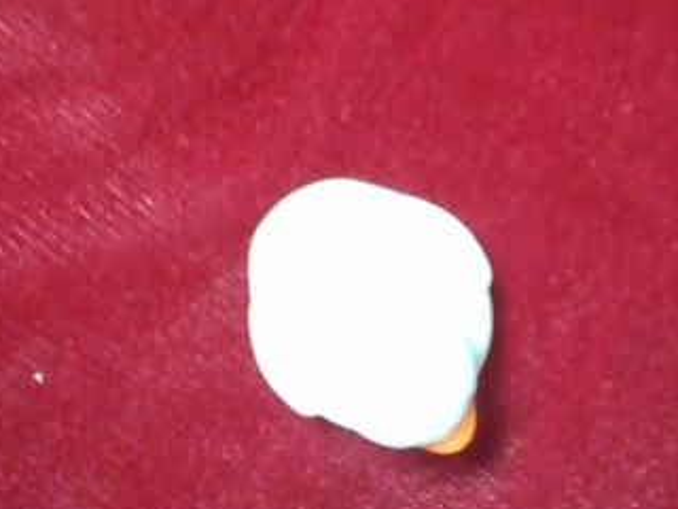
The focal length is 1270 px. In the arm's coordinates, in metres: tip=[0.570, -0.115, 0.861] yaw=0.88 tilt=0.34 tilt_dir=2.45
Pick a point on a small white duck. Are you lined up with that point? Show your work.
Small white duck: pixel (367, 340)
Going straight down, the gripper lands at: (414, 279)
Offset right in the image ≈ -0.009 m
Offset up in the image ≈ -0.010 m
Image right, in the arm's axes = (cos(yaw), sin(yaw)) = (cos(0.88), sin(0.88)) = (0.637, 0.771)
Image up, in the arm's axes = (-sin(yaw), cos(yaw)) = (-0.771, 0.637)
Move = offset right × image right + offset up × image up = -0.009 × (0.637, 0.771) + (-0.010) × (-0.771, 0.637) = (0.002, -0.013) m
Goal = tip + move = (0.570, -0.115) + (0.002, -0.013) = (0.572, -0.128) m
Distance to move = √(0.002² + (-0.013)²) = 0.013 m
Lined up (within 0.02 m)? 0.013 < 0.02, so yes
